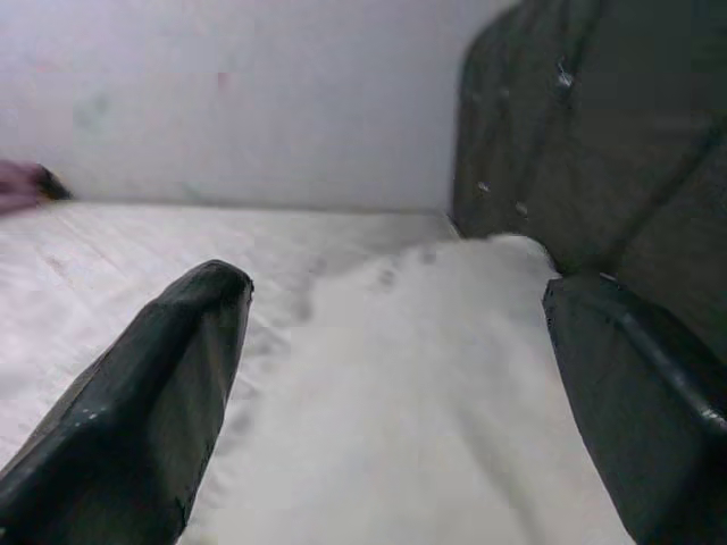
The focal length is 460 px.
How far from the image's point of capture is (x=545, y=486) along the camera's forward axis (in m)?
0.196

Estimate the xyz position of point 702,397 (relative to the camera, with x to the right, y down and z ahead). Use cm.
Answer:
(4.4, 1.7, 6.0)

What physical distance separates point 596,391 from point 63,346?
2.364 feet

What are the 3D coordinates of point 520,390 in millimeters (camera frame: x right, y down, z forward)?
(86, 68, 253)

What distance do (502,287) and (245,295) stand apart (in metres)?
0.335

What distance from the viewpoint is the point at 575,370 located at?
0.299ft

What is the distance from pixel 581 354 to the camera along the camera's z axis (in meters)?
0.088

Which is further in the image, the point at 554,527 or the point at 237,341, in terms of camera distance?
the point at 554,527

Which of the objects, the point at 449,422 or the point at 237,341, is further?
the point at 449,422

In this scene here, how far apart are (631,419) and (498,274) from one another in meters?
0.373

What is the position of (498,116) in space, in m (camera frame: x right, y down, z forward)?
(0.256, -0.286, 0.878)

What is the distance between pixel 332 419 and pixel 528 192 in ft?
1.690

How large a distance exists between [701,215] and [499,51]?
0.696m

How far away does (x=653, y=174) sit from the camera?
0.370 meters

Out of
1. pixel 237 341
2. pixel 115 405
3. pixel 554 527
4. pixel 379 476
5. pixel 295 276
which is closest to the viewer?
pixel 115 405

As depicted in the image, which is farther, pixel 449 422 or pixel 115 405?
pixel 449 422

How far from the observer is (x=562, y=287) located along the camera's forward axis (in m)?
0.099

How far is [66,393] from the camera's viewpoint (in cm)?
6.0

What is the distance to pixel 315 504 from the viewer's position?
22.8cm

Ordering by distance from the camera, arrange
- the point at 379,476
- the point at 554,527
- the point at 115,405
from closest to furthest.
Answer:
the point at 115,405
the point at 554,527
the point at 379,476

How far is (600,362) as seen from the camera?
0.263 ft

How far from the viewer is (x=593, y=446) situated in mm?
84

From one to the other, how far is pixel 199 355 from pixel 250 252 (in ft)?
3.291
